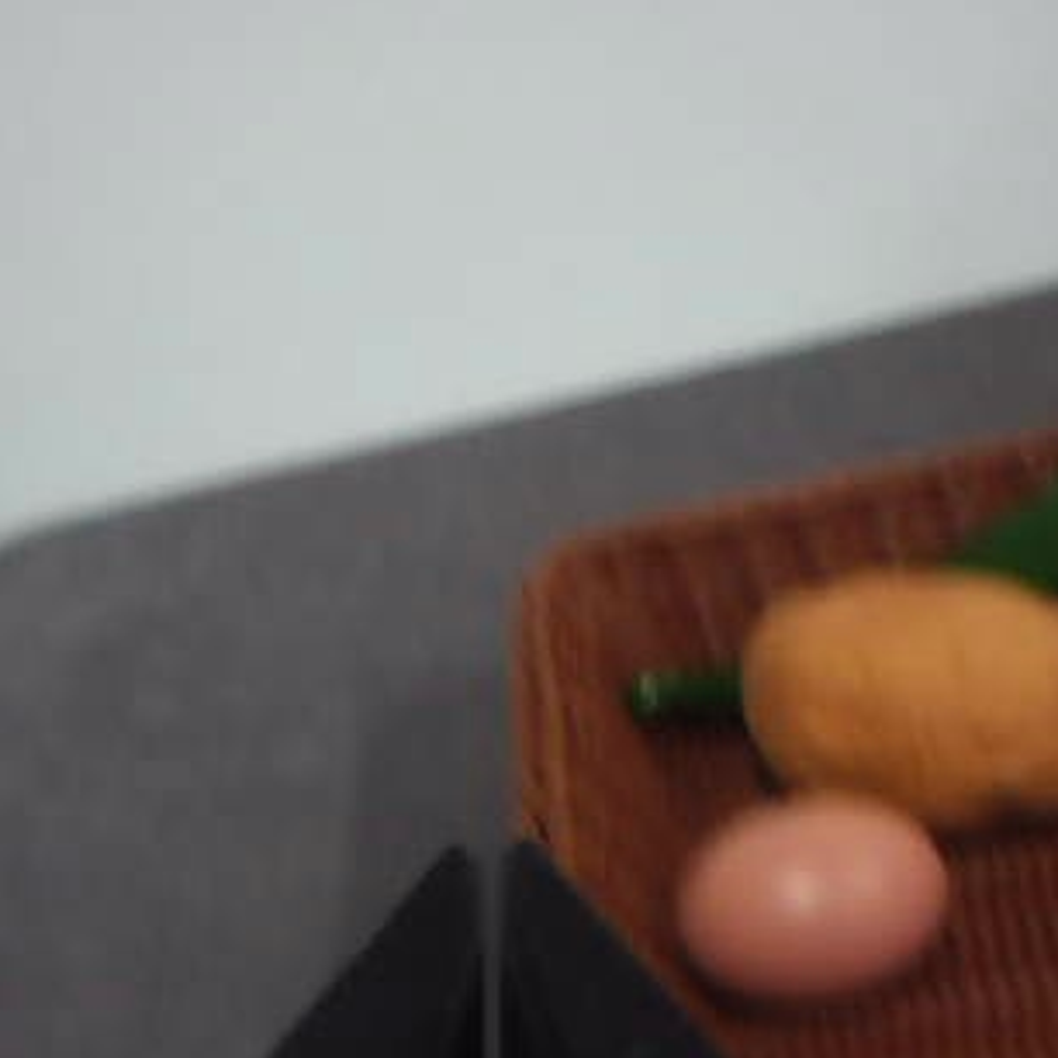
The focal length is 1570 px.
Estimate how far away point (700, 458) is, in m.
0.67
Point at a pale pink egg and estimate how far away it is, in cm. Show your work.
Position in the image: (817, 893)
Edges: (684, 930), (942, 865)
Span in the image = √((942 − 684)² + (930 − 865)²) = 266 px
Physical span ≈ 5.7 cm
Depth = focal length × physical span ÷ span in the image = 1570 × 5.7 ÷ 266 = 33.6 cm
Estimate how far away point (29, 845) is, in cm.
51.0
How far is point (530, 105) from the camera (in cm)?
71.1
